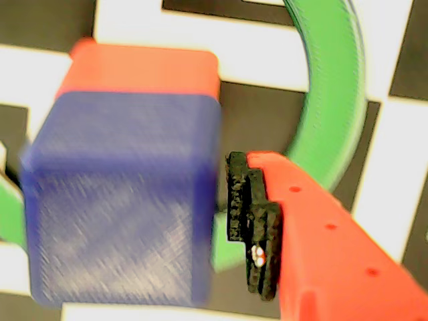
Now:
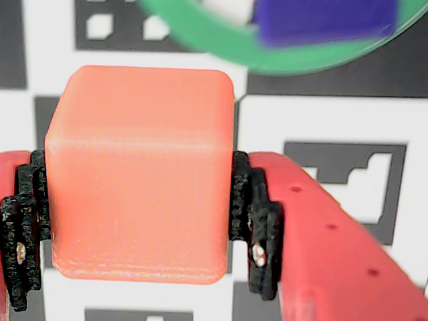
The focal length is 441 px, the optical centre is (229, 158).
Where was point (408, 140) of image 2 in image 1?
out of view
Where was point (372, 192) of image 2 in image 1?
out of view
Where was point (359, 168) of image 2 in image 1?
out of view
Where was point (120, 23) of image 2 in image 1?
out of view
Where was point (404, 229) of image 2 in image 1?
out of view
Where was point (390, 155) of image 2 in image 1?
out of view
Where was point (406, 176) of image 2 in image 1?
out of view
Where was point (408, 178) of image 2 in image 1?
out of view
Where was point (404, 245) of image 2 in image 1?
out of view
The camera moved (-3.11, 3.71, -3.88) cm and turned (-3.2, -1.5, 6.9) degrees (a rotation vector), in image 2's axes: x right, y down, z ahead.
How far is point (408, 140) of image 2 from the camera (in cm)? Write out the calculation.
Match in image 1: out of view, so can't triangulate
Estimated depth ≈ 13.7 cm
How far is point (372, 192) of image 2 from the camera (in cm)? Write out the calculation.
Match in image 1: out of view, so can't triangulate
Estimated depth ≈ 14.4 cm
